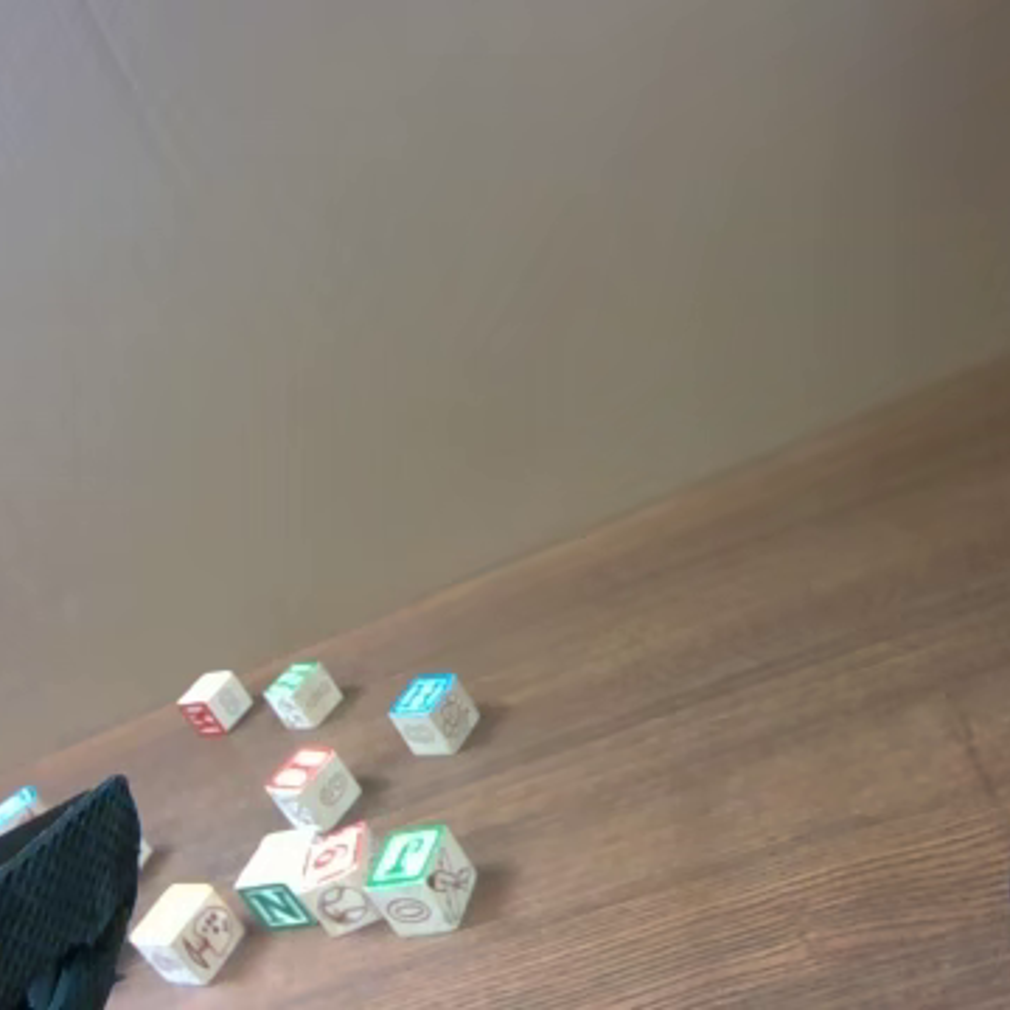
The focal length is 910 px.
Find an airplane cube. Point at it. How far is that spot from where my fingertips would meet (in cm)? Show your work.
Where the fingertips would meet: pixel (575, 836), depth ≈ 9.5 cm
Airplane cube: pixel (422, 879), depth ≈ 35.4 cm
Ahead = object depth - fingertip depth = 35.4 - 9.5 = 25.9 cm
Right of the fingertips ≈ -6.0 cm
Down from the fingertips ≈ 11.2 cm
Distance = √(ahead² + right² + down²) = √(25.9² + (-6.0)² + 11.2²) = 28.8 cm
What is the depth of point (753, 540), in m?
0.533
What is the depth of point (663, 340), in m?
0.598
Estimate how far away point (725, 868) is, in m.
0.332
